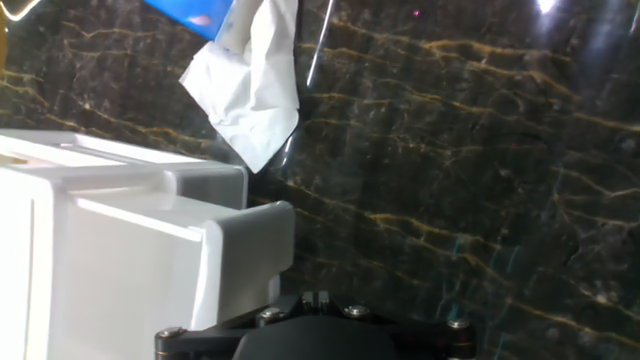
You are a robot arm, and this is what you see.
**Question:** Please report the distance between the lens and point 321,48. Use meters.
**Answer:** 0.39 meters

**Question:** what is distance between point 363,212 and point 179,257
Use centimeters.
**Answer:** 18 centimeters

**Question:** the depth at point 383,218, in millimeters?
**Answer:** 379 millimeters

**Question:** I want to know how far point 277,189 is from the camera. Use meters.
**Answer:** 0.41 meters

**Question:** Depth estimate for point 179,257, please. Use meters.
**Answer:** 0.24 meters

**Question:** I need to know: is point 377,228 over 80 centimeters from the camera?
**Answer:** no

